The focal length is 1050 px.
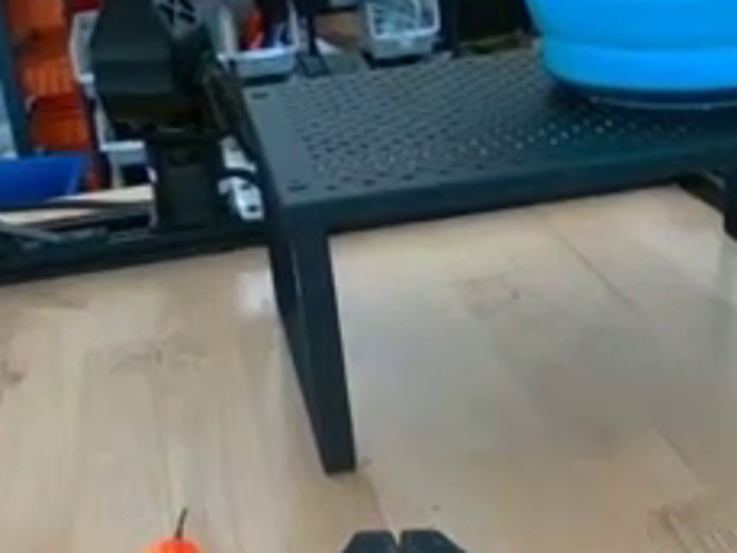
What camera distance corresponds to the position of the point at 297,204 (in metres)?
0.430

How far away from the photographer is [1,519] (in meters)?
0.469

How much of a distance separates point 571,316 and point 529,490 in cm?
18.0

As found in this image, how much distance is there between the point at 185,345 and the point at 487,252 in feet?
0.731

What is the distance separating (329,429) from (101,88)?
334 mm

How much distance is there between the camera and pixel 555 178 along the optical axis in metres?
0.450

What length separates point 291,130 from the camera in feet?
1.740

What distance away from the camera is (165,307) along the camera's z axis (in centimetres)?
67.7

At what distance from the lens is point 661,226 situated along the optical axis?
2.426ft

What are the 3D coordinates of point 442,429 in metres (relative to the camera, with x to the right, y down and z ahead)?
(0.036, 0.077, 0.516)

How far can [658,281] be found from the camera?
657 millimetres

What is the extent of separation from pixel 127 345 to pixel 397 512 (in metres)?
0.247

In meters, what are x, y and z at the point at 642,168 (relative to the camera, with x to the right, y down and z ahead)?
(0.114, -0.044, 0.454)

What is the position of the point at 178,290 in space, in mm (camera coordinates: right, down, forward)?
(-131, 11, 704)

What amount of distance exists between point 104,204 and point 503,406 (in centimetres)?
43.3

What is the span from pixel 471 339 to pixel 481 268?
10.3 centimetres

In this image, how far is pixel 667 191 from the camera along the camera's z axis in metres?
0.805

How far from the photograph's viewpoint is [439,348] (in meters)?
0.596
